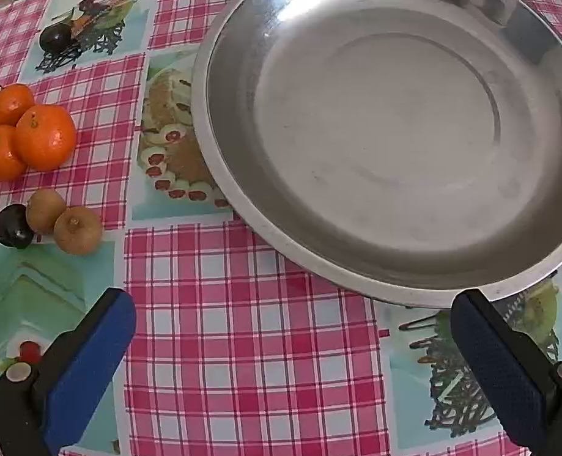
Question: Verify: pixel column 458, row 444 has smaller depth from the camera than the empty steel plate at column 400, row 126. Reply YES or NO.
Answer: YES.

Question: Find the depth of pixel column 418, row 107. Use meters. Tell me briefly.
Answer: The z-distance from the camera to pixel column 418, row 107 is 0.19 meters.

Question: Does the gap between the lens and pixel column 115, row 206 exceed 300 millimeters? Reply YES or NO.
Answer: NO.

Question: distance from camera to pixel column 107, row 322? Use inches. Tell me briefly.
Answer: Relative to the camera, pixel column 107, row 322 sits at a depth of 4 inches.

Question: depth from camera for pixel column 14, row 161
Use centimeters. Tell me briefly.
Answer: The camera sees pixel column 14, row 161 at a depth of 18 centimeters.

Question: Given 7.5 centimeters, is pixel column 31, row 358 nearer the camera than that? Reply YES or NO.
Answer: NO.

